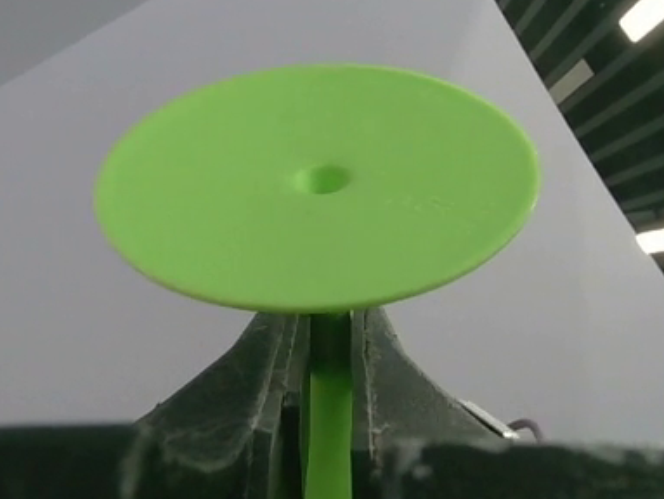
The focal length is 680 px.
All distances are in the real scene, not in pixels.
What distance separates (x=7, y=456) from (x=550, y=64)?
3.620 m

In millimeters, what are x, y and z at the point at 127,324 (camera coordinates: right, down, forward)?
(-249, 92, 844)

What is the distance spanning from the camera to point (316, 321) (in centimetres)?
12.2

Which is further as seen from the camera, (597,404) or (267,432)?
(597,404)

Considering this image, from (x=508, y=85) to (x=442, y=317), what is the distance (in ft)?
1.048

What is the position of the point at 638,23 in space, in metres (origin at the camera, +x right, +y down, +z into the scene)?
(1.176, -0.867, 2.509)

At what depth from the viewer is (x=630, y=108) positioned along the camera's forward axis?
295.5 cm

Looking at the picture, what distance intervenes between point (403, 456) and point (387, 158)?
0.093 m

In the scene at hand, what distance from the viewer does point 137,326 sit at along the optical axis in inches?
33.24

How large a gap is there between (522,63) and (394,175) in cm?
84.4

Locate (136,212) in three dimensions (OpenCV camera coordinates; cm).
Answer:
(-3.2, -0.6, 11.2)

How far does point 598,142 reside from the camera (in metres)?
3.344

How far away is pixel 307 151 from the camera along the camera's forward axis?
0.404 ft

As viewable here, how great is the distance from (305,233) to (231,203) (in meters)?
0.015

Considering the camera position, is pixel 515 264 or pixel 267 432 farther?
pixel 515 264

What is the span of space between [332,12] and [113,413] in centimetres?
57.0

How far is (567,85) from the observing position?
3.296m

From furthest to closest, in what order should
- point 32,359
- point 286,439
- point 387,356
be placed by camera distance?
1. point 32,359
2. point 387,356
3. point 286,439

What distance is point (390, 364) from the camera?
0.100 m

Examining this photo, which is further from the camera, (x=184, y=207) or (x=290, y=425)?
(x=184, y=207)

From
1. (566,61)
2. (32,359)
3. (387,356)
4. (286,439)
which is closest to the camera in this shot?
(286,439)

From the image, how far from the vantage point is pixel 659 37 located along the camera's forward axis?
2552mm

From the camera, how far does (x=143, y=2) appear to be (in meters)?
0.855
